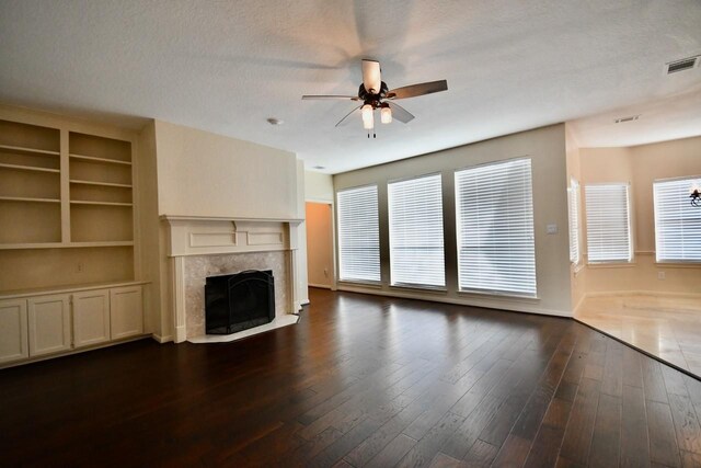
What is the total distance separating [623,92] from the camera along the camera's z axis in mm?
3428

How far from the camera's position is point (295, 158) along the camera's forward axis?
5.38 m

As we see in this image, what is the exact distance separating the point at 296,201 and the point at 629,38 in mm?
4627

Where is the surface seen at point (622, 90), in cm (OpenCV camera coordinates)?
(309, -163, 337)

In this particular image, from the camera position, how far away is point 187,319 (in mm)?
3975

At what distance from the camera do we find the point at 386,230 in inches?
253

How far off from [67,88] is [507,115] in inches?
198

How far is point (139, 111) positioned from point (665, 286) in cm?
895

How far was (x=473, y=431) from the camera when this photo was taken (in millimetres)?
1938

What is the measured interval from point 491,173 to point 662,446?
4.00 m

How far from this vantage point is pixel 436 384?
101 inches

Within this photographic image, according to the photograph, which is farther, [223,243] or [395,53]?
[223,243]

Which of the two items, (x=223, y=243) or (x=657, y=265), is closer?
(x=223, y=243)

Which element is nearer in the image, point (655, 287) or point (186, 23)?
point (186, 23)

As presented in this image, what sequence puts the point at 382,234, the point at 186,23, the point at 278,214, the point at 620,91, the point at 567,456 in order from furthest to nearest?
the point at 382,234, the point at 278,214, the point at 620,91, the point at 186,23, the point at 567,456

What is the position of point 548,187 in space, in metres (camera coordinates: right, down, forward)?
(2.96, -0.69, 4.45)

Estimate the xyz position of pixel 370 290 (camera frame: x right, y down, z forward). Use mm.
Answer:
(457, 1285, 6695)

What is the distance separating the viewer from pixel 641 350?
3.14m

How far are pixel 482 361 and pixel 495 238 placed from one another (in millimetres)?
2577

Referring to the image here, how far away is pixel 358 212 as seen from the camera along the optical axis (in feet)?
22.6

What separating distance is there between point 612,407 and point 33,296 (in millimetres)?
5480

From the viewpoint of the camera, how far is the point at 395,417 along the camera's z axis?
211 cm

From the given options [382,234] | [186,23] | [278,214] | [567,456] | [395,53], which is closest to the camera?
[567,456]
